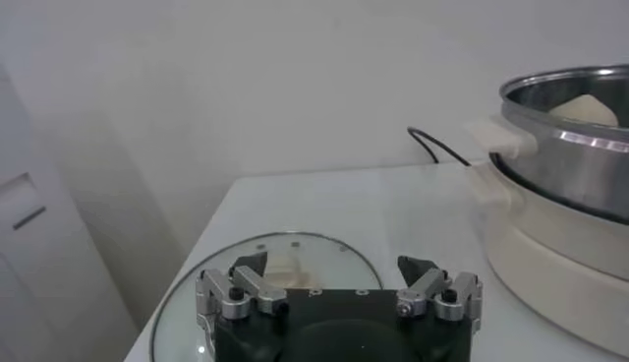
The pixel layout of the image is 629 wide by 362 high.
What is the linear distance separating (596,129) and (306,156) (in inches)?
20.67

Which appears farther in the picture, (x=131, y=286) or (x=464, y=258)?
(x=131, y=286)

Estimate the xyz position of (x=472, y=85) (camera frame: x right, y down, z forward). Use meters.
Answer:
(0.307, -0.191, 0.632)

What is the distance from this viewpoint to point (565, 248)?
0.304m

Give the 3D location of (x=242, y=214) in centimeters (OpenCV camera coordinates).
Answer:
(-13.7, 6.0, 60.2)

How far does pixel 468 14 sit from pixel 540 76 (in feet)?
0.727

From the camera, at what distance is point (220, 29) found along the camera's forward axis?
1.987 feet

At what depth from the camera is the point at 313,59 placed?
623mm

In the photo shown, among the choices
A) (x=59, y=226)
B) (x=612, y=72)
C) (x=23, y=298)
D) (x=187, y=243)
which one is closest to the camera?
(x=612, y=72)

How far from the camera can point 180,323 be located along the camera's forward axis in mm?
393

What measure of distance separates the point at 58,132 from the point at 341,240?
67.7cm

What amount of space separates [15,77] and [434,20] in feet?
2.760

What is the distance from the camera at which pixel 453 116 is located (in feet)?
2.172

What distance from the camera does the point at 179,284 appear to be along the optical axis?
17.84 inches

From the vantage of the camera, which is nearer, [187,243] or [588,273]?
[588,273]

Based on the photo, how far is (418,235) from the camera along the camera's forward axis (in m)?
0.500

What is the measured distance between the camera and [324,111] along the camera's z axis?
0.669 metres

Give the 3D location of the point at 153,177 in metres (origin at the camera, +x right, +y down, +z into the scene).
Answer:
(-0.380, -0.012, 0.754)

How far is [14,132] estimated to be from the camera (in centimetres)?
53.3

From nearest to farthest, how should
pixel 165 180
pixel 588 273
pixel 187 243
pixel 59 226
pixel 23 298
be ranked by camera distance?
pixel 588 273 → pixel 23 298 → pixel 59 226 → pixel 165 180 → pixel 187 243

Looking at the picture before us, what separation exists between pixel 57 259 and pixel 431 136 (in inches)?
30.53

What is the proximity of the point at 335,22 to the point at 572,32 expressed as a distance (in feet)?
1.404

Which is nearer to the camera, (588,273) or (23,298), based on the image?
(588,273)
